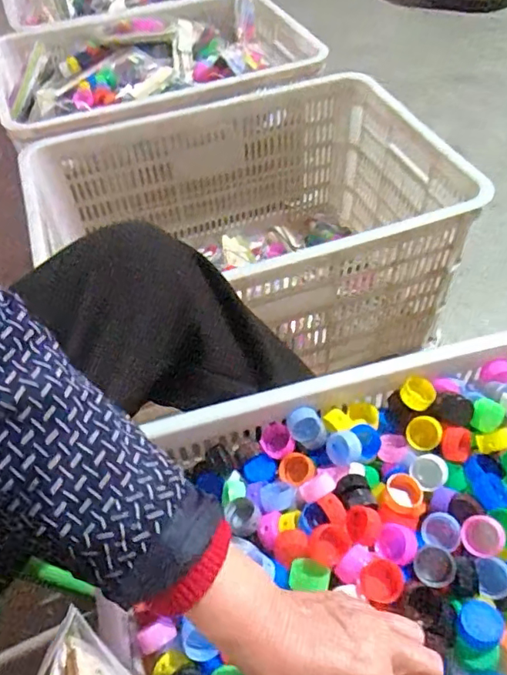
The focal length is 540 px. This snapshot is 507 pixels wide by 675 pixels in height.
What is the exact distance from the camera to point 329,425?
1.758 ft

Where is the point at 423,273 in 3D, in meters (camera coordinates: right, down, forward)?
(0.248, -0.093, 0.782)

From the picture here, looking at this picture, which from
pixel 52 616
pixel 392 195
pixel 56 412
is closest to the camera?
pixel 56 412

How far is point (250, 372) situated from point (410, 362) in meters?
0.165

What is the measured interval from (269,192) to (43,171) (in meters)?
0.429

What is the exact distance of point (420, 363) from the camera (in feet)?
1.787

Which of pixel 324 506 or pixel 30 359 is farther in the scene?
pixel 324 506

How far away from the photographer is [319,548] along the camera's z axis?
1.507ft

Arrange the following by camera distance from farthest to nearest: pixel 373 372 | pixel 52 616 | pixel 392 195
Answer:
pixel 392 195, pixel 52 616, pixel 373 372

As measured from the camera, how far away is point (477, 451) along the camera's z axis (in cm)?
52.3

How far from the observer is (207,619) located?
327 mm

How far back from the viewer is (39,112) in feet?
3.251

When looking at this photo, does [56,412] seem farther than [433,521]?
No

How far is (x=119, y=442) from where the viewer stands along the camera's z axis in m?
0.326

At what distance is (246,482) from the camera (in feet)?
1.742

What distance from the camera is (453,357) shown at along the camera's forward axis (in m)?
0.544

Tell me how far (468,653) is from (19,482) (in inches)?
13.90

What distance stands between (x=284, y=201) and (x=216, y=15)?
1.314 ft

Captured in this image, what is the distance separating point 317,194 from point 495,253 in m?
0.367

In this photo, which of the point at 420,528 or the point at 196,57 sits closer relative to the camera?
the point at 420,528

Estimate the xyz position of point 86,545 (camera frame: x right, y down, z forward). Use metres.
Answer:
(-0.095, 0.118, 0.304)

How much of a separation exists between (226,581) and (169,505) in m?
0.064

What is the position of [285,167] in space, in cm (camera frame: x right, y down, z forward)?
(6.2, -33.0, 103.8)
